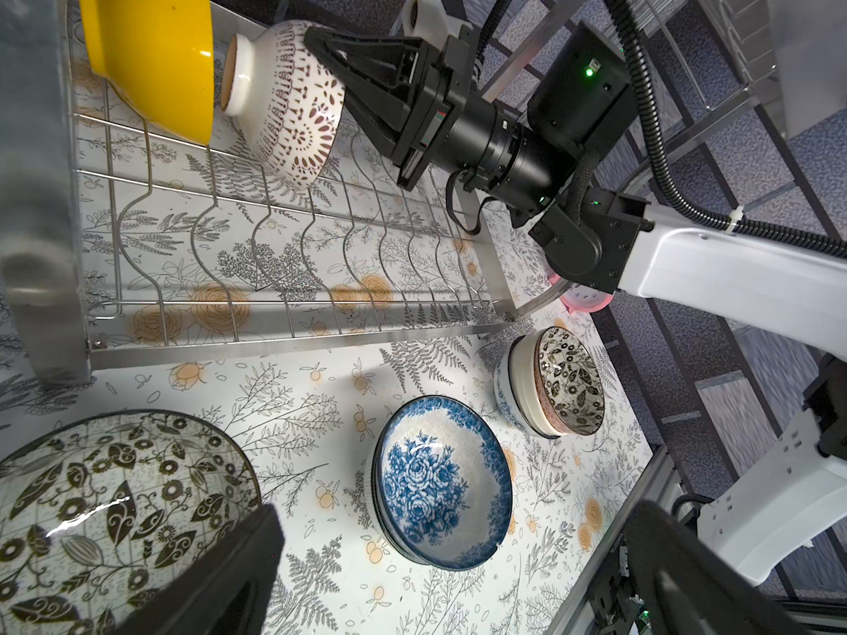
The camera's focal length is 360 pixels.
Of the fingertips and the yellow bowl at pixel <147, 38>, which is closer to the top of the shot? The yellow bowl at pixel <147, 38> is closer to the top edge than the fingertips.
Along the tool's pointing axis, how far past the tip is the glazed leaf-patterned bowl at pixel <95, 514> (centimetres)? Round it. About 7 centimetres along the axis.
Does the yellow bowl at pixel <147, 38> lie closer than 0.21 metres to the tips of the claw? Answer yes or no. no
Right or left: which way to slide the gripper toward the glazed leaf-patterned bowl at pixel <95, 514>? It's left for the glazed leaf-patterned bowl at pixel <95, 514>.
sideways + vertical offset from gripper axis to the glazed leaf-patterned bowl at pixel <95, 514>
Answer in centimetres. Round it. The alignment correction needed for the glazed leaf-patterned bowl at pixel <95, 514> in gripper coordinates is 19 centimetres to the left and 9 centimetres down.
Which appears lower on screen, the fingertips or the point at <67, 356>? The fingertips are lower in the image.
